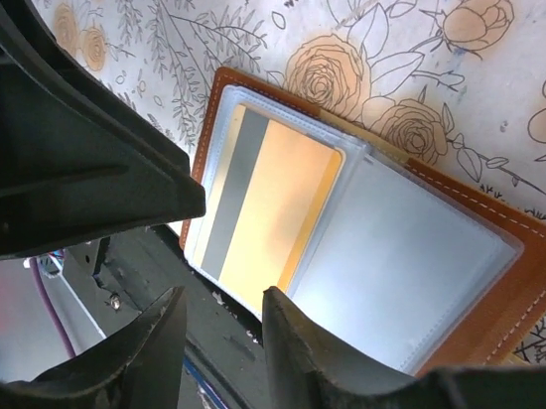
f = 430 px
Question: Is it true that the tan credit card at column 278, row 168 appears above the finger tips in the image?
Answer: Yes.

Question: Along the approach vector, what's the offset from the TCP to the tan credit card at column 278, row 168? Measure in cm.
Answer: Close to 5.7 cm.

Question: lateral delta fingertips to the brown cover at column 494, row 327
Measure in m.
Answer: 0.081 m right.

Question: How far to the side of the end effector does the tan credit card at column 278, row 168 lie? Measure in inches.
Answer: 0.9 in right, approximately.

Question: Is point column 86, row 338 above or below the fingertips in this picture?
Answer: In the picture, point column 86, row 338 is below the fingertips.

